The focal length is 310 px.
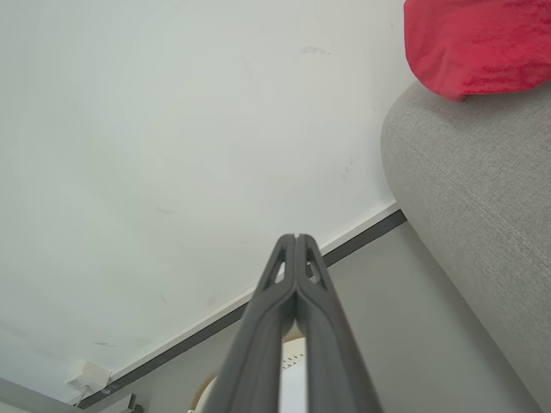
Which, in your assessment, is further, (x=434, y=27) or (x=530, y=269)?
(x=434, y=27)

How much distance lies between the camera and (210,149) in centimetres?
60.4

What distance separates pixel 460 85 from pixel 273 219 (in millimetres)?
493

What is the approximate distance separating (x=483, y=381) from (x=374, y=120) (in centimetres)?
47.6

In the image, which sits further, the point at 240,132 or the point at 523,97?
the point at 240,132

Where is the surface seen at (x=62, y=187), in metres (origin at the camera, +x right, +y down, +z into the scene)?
(-0.422, -0.038, 0.631)

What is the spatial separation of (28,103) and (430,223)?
2.175ft

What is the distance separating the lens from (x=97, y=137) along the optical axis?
0.584m

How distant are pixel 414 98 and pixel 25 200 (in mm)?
741

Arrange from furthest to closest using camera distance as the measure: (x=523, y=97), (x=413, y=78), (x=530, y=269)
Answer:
(x=413, y=78)
(x=523, y=97)
(x=530, y=269)

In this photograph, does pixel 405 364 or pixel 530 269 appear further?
pixel 405 364

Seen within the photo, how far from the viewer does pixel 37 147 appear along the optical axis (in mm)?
588

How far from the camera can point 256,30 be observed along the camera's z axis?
1.655ft

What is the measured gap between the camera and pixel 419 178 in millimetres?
329

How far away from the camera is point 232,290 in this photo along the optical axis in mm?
807

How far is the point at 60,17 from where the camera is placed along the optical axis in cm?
48.5

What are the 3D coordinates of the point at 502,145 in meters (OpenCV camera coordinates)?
(0.185, -0.051, 0.235)

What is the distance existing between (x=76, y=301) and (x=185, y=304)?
0.270 meters

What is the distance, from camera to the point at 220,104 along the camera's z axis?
56.2 cm

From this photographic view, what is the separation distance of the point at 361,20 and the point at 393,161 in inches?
10.40

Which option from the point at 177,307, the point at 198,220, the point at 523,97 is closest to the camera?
the point at 523,97

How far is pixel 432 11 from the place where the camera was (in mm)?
266

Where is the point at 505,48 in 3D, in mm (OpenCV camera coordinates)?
(174, -121, 220)
